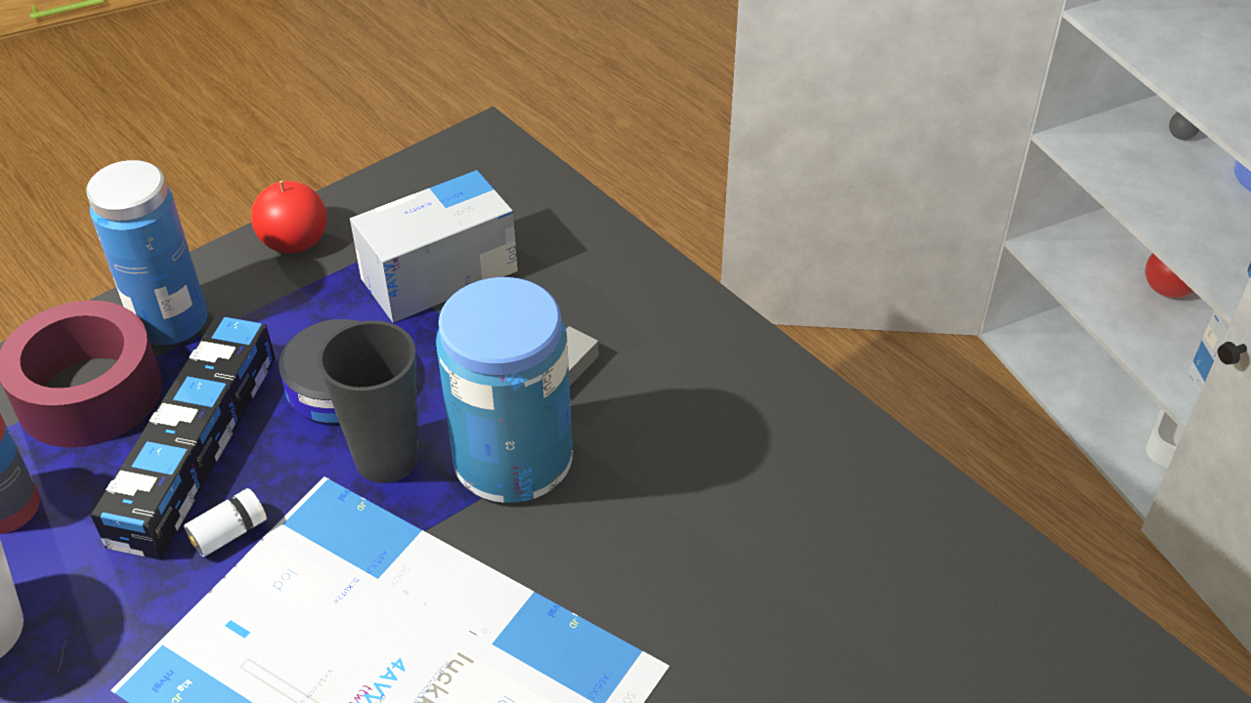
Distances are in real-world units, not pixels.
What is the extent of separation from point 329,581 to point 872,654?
372 mm

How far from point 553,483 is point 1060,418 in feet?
4.113

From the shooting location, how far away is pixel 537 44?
275.3cm

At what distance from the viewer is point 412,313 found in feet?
3.805

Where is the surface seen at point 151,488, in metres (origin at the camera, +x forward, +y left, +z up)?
(0.986, 0.329, -0.096)

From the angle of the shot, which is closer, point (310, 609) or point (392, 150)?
point (310, 609)

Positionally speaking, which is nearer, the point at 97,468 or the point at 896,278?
the point at 97,468

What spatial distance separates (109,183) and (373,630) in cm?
38.9

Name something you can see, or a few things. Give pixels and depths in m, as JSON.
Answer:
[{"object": "cup", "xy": [378, 408], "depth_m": 0.970}]

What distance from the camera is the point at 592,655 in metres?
0.939

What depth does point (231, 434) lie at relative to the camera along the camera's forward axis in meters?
1.070

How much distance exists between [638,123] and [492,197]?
4.776 feet

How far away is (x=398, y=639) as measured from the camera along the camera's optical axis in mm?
948

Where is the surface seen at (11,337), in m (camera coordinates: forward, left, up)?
(1.078, 0.467, 0.011)

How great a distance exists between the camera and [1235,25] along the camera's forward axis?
174.9 cm

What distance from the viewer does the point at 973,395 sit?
2115 millimetres

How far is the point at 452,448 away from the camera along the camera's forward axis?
1021 mm
